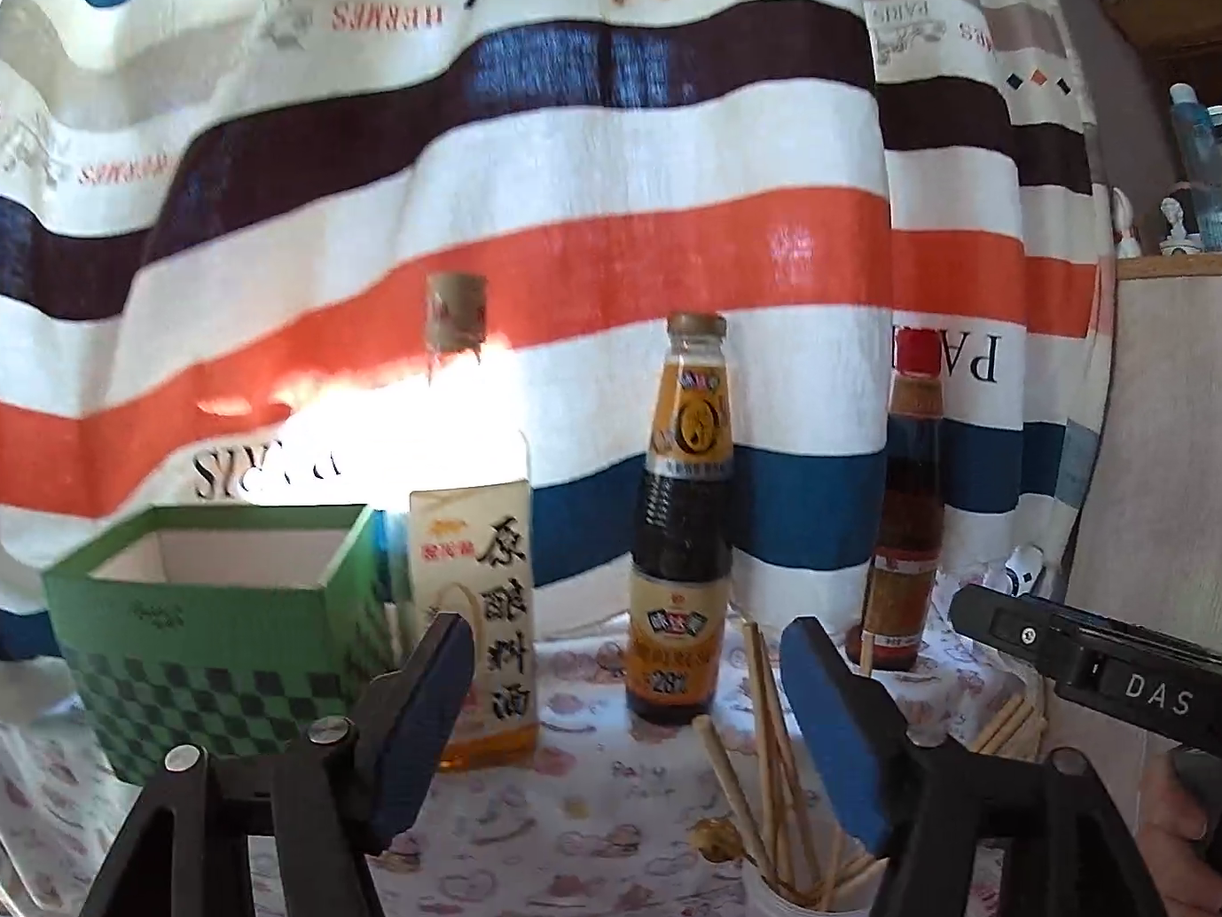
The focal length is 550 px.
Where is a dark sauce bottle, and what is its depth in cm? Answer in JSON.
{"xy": [683, 526], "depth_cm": 29.0}
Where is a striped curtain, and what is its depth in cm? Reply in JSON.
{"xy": [536, 198], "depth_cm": 25.3}
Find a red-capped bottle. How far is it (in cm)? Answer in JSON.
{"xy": [904, 526], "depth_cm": 34.8}
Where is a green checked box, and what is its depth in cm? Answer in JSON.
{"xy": [217, 632], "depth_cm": 17.6}
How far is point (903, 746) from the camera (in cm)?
7.2
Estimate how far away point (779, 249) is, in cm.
25.4
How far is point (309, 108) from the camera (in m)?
0.201
